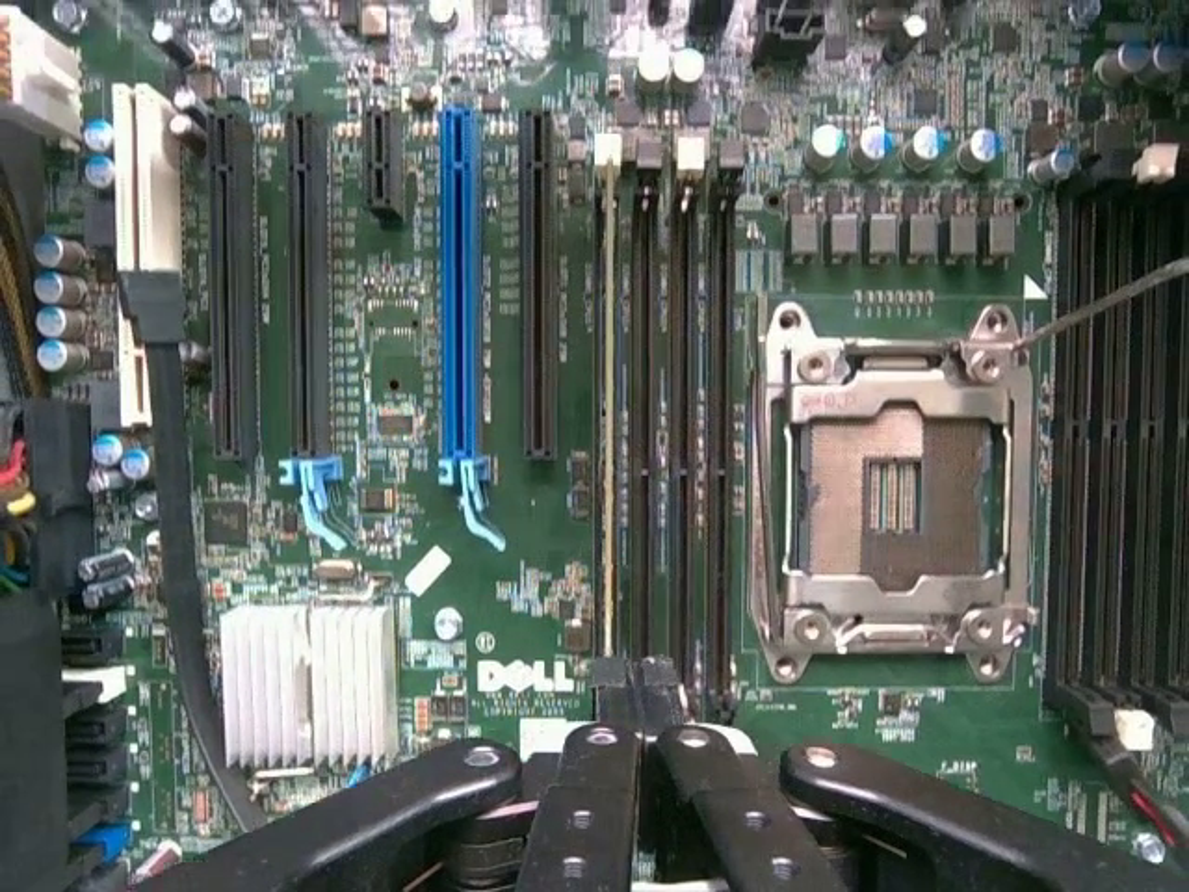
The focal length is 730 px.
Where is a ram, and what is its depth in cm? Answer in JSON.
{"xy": [606, 407], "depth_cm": 19.9}
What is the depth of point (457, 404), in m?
0.195
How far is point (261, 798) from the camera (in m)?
0.203
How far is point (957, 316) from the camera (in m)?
0.200
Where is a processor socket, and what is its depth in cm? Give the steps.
Pixel: (892, 485)
Edges: (892, 341), (892, 651)
Apparent size = 651 − 341 = 310 px
Real size ≈ 8.4 cm
Distance from the camera = focal length × real size ÷ apparent size = 730 × 8.4 ÷ 310 = 19.8 cm
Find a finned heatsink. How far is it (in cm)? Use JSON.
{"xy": [305, 684], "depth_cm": 19.6}
